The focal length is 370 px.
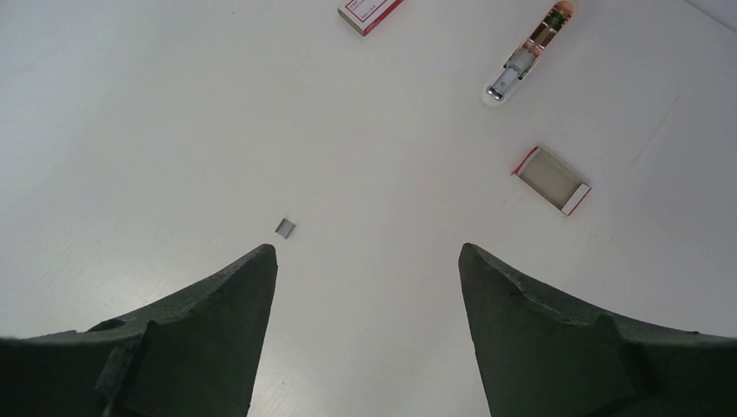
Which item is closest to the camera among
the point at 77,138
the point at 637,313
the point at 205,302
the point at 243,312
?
the point at 205,302

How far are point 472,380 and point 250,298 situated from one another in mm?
305

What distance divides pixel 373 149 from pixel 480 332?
0.279 meters

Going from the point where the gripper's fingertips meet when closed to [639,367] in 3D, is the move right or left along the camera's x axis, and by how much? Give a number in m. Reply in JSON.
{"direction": "right", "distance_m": 0.039}

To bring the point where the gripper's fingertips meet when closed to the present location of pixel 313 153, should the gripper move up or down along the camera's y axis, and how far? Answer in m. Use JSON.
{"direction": "up", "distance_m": 0.074}

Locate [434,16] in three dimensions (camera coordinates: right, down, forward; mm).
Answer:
(66, -204, 393)

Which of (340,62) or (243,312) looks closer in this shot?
(243,312)

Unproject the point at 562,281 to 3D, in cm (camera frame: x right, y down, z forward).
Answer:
(18.5, 7.0, 36.1)

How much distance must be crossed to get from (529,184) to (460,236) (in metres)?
0.085

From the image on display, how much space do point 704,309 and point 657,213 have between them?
0.100 meters

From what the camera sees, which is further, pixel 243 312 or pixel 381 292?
pixel 381 292

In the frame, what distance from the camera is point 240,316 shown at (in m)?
0.106

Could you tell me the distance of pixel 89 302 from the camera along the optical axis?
0.369 metres

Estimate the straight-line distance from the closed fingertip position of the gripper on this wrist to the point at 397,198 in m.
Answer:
0.227

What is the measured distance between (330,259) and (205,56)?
253 mm

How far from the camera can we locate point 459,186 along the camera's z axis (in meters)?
0.373

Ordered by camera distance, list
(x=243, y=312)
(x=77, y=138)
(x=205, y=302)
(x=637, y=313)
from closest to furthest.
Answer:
(x=205, y=302), (x=243, y=312), (x=637, y=313), (x=77, y=138)

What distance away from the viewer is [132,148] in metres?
0.384

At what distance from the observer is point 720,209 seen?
0.364 meters

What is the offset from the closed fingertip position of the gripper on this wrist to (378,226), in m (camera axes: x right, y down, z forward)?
(0.008, 0.000, 0.222)

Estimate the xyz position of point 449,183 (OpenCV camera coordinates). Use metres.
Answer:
(0.078, -0.025, 0.374)

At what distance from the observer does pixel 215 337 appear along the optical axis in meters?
0.090

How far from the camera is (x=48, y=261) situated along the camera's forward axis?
0.373m

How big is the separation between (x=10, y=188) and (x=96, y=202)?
0.092m

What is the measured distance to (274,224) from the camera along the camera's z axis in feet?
1.225

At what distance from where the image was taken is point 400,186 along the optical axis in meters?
0.375

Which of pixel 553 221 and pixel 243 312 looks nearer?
pixel 243 312
